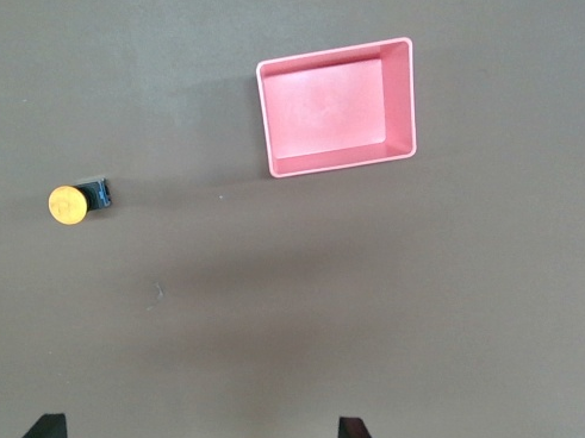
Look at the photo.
<question>Can the hand, opened 20 mm, get around the yellow cap? (Y/N)</question>
<answer>N</answer>
<question>What distance separates the yellow cap from the camera?</question>
<answer>The camera is separated from the yellow cap by 456 mm.</answer>
